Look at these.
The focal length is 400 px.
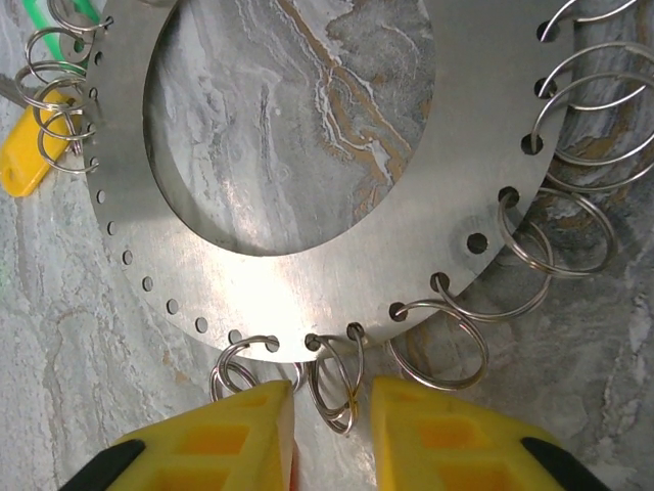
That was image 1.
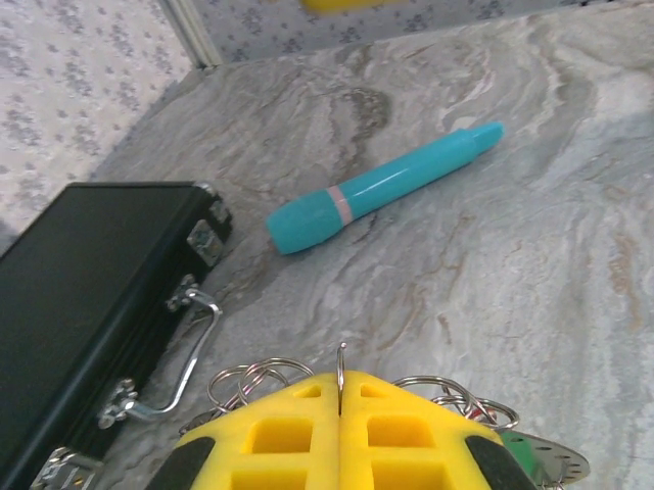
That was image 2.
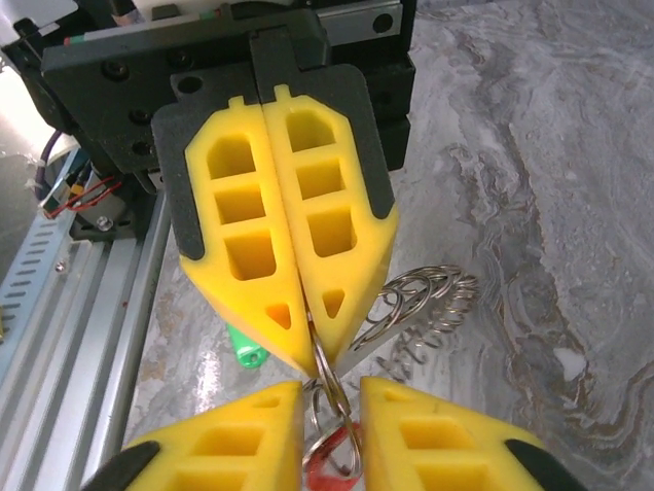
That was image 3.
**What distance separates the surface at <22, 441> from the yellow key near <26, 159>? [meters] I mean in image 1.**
0.111 metres

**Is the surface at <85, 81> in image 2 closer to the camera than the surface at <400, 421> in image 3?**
no

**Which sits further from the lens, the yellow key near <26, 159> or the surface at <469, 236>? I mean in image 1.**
the yellow key near <26, 159>

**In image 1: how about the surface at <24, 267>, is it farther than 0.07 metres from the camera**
yes

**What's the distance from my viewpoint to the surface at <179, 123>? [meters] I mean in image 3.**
0.097 metres

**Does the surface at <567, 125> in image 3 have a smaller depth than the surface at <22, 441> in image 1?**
no

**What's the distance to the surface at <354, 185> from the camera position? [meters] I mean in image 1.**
0.102 metres

